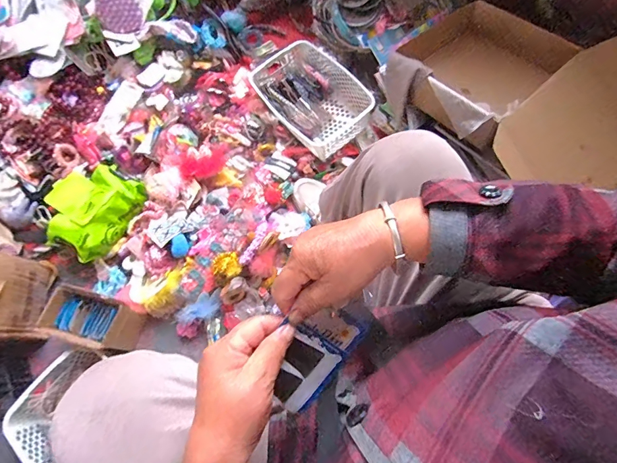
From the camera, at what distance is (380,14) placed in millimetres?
876

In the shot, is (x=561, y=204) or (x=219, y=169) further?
(x=219, y=169)

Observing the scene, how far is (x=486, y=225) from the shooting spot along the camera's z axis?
29.3 cm

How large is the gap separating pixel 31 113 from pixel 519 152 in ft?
3.519

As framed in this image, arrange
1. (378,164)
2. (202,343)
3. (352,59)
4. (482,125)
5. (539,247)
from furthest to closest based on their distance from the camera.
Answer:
(352,59) > (202,343) > (482,125) > (378,164) > (539,247)

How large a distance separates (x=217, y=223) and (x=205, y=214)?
46 millimetres

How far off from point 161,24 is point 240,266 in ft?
2.119

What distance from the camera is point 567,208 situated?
28.3 centimetres

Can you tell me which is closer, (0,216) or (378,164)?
(378,164)

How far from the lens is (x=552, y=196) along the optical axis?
0.955ft

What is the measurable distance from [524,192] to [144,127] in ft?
2.956

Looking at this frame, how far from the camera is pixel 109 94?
976 mm

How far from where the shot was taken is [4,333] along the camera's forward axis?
28.76 inches

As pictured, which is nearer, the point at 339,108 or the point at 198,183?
the point at 198,183

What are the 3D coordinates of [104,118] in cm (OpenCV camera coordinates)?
(-50.4, -28.4, 93.8)

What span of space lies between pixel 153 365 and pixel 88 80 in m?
0.834

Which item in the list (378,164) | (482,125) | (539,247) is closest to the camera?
(539,247)

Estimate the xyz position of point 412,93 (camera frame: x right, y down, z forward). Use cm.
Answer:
(22.3, -29.5, 77.1)

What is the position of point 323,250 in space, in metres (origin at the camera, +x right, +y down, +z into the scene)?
(0.012, 0.014, 0.303)

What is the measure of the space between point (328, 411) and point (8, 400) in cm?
72.8

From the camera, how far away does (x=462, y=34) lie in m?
0.892

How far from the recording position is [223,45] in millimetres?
1023

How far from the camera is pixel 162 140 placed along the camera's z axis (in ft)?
2.873
